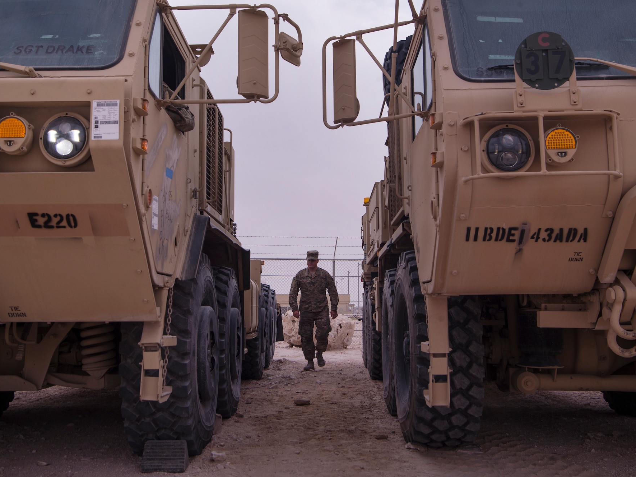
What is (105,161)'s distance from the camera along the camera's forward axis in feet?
8.82

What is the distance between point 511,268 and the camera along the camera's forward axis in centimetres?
303

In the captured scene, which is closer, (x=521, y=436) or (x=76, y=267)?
(x=76, y=267)

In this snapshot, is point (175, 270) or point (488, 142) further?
point (175, 270)

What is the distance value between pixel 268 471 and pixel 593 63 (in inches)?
119

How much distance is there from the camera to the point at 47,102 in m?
2.69

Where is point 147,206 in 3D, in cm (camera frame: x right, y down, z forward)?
(-88, -16, 298)

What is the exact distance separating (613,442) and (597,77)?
2646mm

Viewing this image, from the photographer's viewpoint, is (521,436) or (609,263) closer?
(609,263)

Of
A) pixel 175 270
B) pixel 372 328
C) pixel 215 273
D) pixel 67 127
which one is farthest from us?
pixel 372 328

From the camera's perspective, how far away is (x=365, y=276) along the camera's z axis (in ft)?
29.0

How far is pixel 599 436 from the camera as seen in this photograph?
14.2 ft

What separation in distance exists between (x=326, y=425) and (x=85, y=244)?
285 centimetres

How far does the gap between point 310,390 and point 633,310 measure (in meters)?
4.49

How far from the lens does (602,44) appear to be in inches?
128

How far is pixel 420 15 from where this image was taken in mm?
3526

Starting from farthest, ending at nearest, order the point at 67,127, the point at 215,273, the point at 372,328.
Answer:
the point at 372,328
the point at 215,273
the point at 67,127

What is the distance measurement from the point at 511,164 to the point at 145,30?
207cm

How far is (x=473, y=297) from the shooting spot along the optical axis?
3.59 m

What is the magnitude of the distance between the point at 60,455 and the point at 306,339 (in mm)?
5272

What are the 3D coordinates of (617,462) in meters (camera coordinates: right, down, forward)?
(1.89, 1.42, 3.68)

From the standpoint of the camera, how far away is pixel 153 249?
3093 mm

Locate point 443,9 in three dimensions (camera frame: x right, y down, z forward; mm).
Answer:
(727, -1325, 3353)
